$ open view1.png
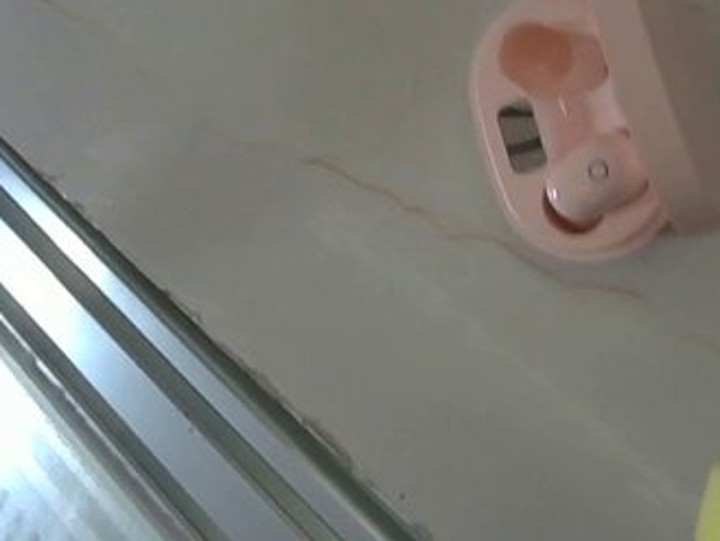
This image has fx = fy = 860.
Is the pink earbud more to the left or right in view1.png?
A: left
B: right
B: right
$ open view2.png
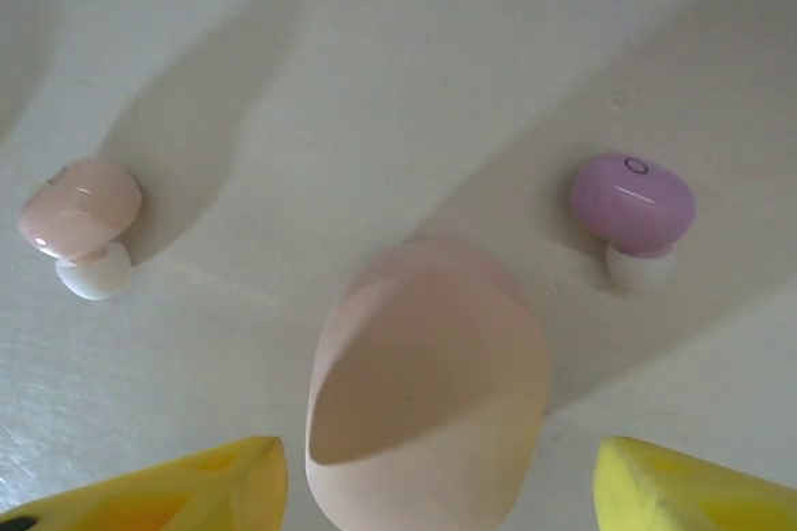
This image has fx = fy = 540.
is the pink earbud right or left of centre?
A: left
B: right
A: left
